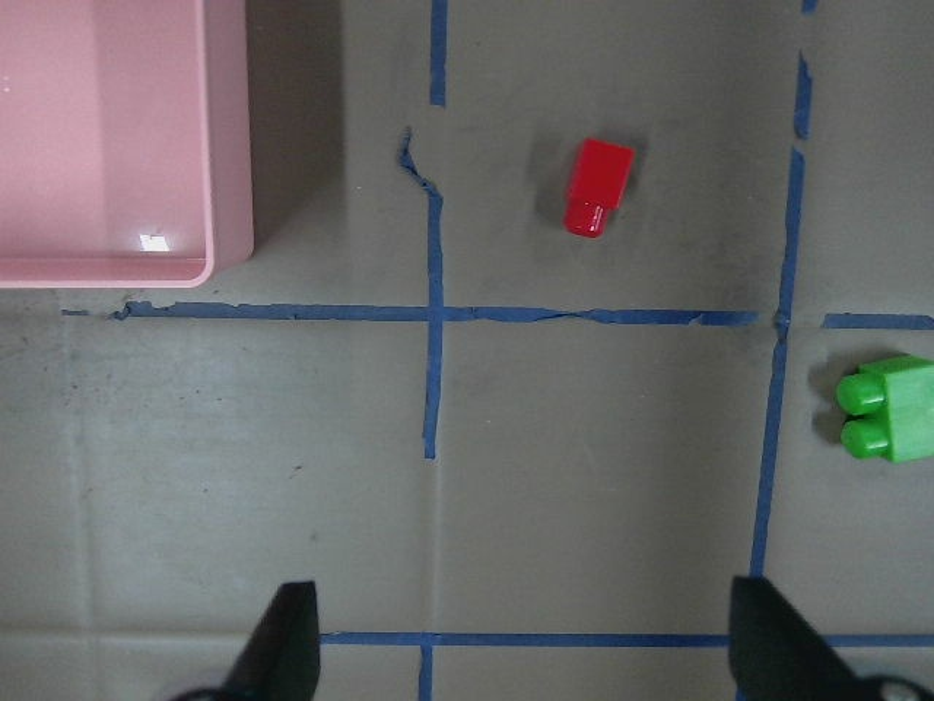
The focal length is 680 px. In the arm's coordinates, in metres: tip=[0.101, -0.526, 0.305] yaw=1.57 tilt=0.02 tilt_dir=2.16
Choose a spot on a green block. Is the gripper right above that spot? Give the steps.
Green block: pixel (890, 395)
Where the gripper would land: (480, 390)
Gap right in the picture ≈ 0.267 m
Gap up in the picture ≈ -0.006 m
Picture right, in the arm's axes = (cos(yaw), sin(yaw)) = (cos(1.57), sin(1.57)) = (0.001, 1.000)
Picture up, in the arm's axes = (-sin(yaw), cos(yaw)) = (-1.000, 0.001)
Move = gap right · picture right + gap up · picture up = 0.267 · (0.001, 1.000) + (-0.006) · (-1.000, 0.001) = (0.006, 0.267) m
New position = tip + move = (0.101, -0.526) + (0.006, 0.267) = (0.107, -0.259) m
Length of the move = √(0.006² + 0.267²) = 0.267 m
Lined up (within 0.02 m)? 0.267 ≥ 0.02, so no
